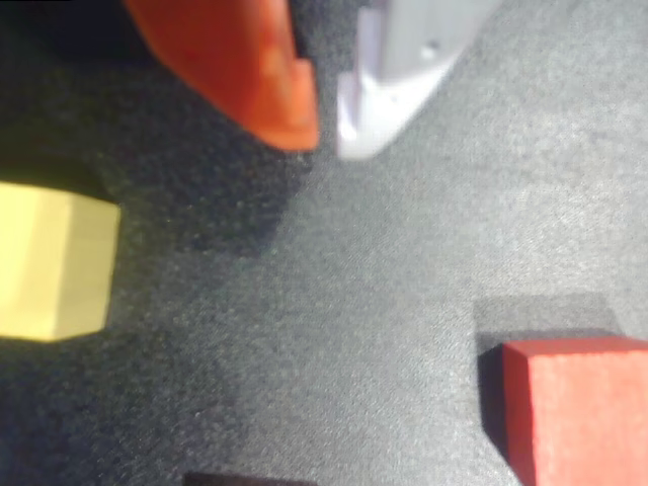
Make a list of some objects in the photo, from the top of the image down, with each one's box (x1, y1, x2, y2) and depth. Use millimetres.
yellow block: [0, 182, 119, 341], 133 mm
red block: [503, 337, 648, 486], 128 mm

